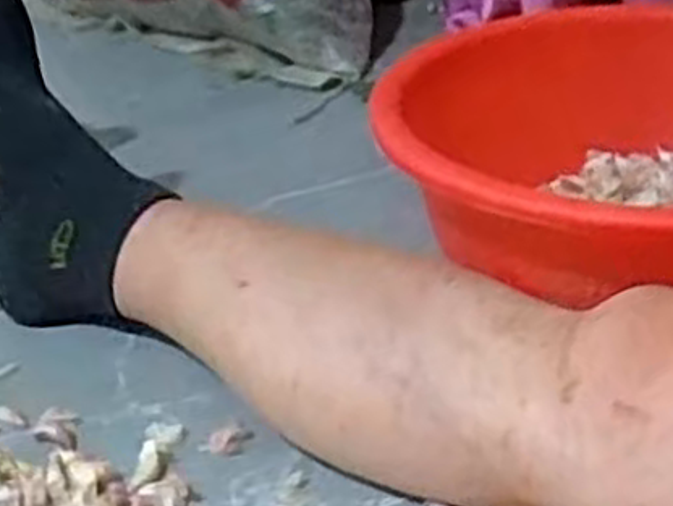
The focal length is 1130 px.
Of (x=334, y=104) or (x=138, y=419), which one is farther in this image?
(x=334, y=104)

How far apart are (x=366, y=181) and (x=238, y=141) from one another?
0.13m

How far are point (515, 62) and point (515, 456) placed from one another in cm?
38.9

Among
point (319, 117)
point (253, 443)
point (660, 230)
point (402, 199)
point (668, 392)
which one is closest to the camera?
point (668, 392)

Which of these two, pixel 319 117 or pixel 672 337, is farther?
pixel 319 117

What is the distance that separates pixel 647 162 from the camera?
874mm

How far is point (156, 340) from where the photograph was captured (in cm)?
73.4

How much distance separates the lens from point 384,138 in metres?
0.67

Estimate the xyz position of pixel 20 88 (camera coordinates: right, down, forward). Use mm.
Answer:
(-203, -106, 748)

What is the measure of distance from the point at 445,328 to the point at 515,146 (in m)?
0.31

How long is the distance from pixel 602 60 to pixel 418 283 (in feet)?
1.07

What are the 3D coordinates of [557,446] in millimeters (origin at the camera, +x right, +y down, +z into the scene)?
(100, 88, 508)

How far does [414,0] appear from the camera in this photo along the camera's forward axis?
4.170 ft

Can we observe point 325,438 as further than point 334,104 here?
No

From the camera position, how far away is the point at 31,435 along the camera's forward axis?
639 mm

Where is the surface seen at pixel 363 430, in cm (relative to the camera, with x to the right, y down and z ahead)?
(1.4, 9.0, 57.0)

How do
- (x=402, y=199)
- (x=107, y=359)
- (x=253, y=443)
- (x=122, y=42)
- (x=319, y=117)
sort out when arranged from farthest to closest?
(x=122, y=42)
(x=319, y=117)
(x=402, y=199)
(x=107, y=359)
(x=253, y=443)

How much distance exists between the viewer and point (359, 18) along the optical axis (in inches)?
44.75

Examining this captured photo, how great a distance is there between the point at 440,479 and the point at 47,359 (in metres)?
0.29

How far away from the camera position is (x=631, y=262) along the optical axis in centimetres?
60.9

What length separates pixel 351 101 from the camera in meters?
1.05

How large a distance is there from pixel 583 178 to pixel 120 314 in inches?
14.51

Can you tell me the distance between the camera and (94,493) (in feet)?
1.84
